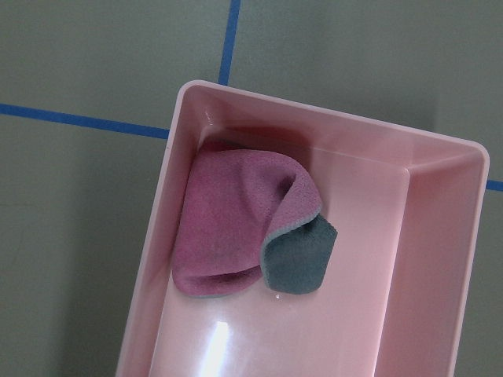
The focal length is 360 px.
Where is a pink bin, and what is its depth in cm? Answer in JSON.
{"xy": [401, 188], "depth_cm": 37.8}
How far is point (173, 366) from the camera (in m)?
0.356
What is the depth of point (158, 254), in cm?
29.4
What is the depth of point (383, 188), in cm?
37.7
